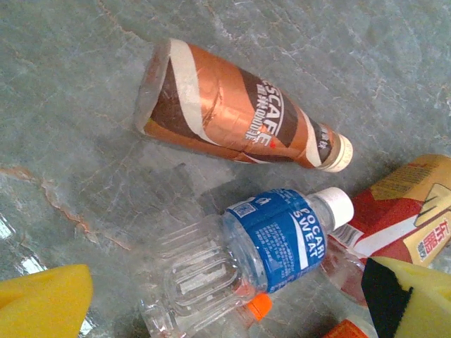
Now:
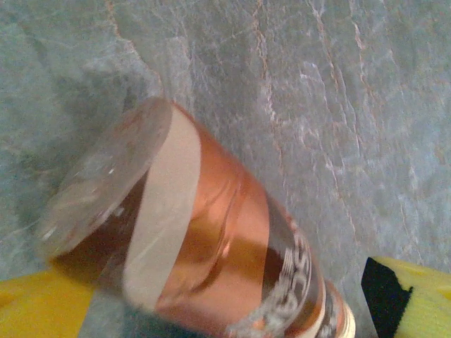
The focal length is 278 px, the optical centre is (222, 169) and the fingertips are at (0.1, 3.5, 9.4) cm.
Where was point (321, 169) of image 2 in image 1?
[280, 57]
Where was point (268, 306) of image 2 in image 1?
[261, 115]
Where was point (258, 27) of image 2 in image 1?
out of view
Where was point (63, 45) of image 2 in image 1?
[101, 50]
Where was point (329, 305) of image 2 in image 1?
[316, 127]
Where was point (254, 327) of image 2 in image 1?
[261, 131]
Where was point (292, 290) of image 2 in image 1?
[270, 103]
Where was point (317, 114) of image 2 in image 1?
[258, 22]
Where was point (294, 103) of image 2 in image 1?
[240, 23]
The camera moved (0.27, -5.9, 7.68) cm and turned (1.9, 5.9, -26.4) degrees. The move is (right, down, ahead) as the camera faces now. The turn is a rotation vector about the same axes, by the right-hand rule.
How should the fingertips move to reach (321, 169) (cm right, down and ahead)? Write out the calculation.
Match in image 1: (280, 57)
Lens distortion: small
Corrected for the turn = (280, 57) rotated by (-1.9, -5.9, 26.4) degrees = (291, 99)
Shift in y = 99 − 169 = -70 px
Pixels from centre = 99 − 169 = -70 px
Depth = (focal length × move down − pixels from centre × move ahead) ÷ shift = (278 × (-5.9) − (-70) × 7.68) ÷ (-70) = (-1640.2 − (-537.6)) ÷ (-70) = -1102.6 ÷ (-70) = 15.8 cm
Right of the camera = (x − centre x) × depth ÷ focal length = (321 − 222) × 15.8 ÷ 278 = 5.6 cm
Down from the camera = (y − centre y) × depth ÷ focal length = (169 − 169) × 15.8 ÷ 278 = 0.0 cm
From the fingertips = (right, down, depth) − fingertips = (5.6, 0.0, 15.8) − (0.1, 3.5, 9.4) = (5.5, -3.5, 6.4) cm
Between the fingers? no
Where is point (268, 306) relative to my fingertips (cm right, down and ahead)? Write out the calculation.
Match in image 1: (261, 115)
Lens distortion: small
Corrected for the turn = (261, 115) rotated by (-1.9, -5.9, 26.4) degrees = (250, 141)
Shift in y = 141 − 306 = -165 px
Pixels from centre = 141 − 169 = -28 px
Depth = (focal length × move down − pixels from centre × move ahead) ÷ shift = (278 × (-5.9) − (-28) × 7.68) ÷ (-165) = (-1640.2 − (-215.04)) ÷ (-165) = -1425.16 ÷ (-165) = 8.6 cm
Right of the camera = (x − centre x) × depth ÷ focal length = (268 − 222) × 8.6 ÷ 278 = 1.4 cm
Down from the camera = (y − centre y) × depth ÷ focal length = (306 − 169) × 8.6 ÷ 278 = 4.2 cm
From the fingertips = (right, down, depth) − fingertips = (1.4, 4.2, 8.6) − (0.1, 3.5, 9.4) = (1.3, 0.7, -0.8) cm
Between the fingers? yes
